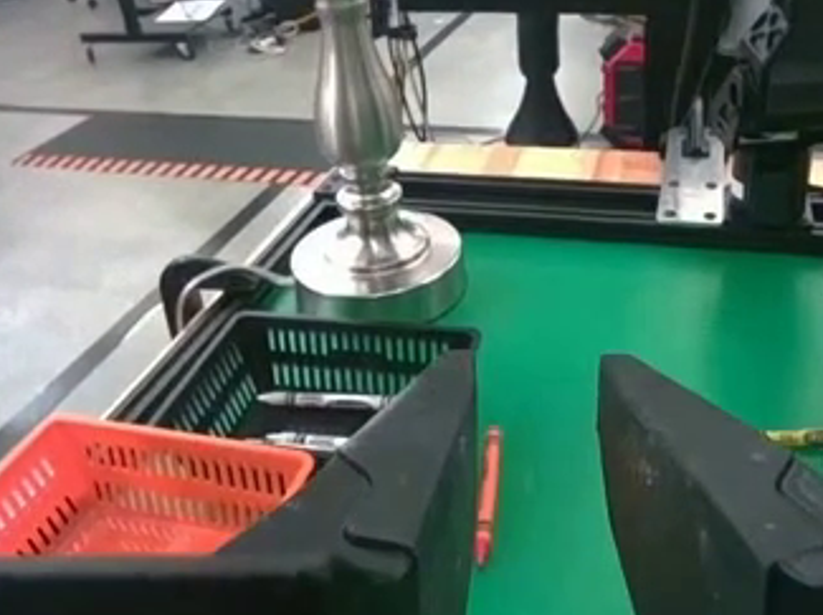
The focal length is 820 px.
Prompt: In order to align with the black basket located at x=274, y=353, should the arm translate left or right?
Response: left

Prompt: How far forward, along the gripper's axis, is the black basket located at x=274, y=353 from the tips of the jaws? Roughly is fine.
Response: about 14 in

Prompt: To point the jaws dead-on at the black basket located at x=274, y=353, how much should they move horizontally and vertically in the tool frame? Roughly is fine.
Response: 5 in left, 7 in down

